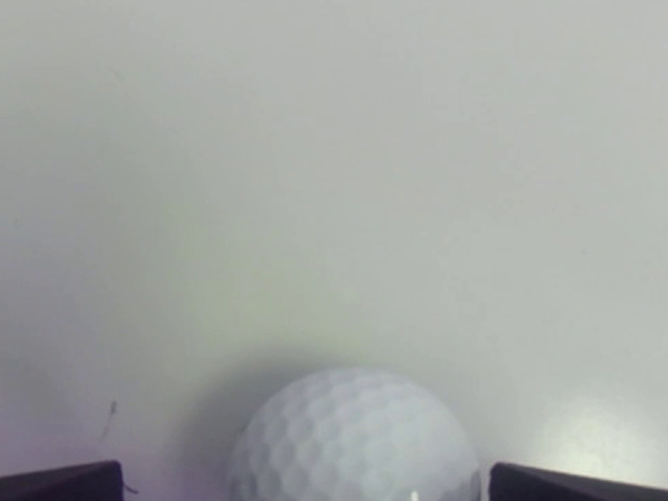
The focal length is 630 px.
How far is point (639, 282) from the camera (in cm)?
13.4
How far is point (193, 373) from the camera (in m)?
0.13
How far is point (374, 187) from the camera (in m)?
0.14
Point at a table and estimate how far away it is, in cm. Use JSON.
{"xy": [340, 128], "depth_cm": 14.0}
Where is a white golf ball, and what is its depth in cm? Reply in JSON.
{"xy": [352, 492], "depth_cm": 9.2}
